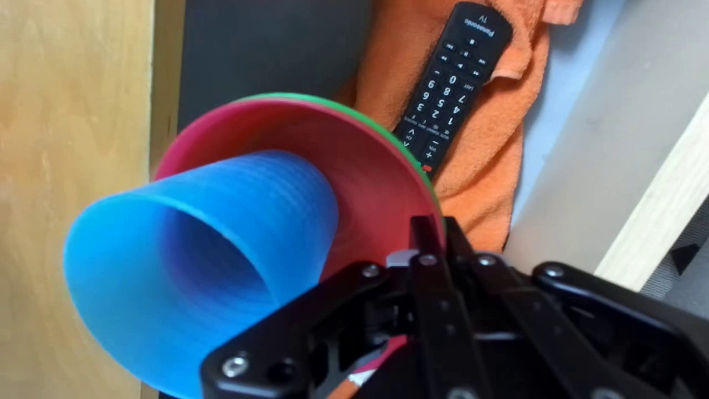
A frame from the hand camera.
When the spot at pixel (342, 198) and the spot at pixel (49, 218) are compared by camera distance, the farther is the spot at pixel (49, 218).
Seen from the camera, the stacked bowls near (382, 183) lies at a depth of 195 mm.
The stacked bowls near (382, 183) and the spot at pixel (384, 235) are 28 mm apart.
The Euclidean distance from the spot at pixel (559, 40) to the spot at pixel (270, 316) measures 355 mm.
The range from the camera to the spot at pixel (559, 40) is 348 mm.
The range from the camera to the spot at pixel (384, 235) is 206 mm.
Measured from the camera, the spot at pixel (333, 359) is 107 mm away.
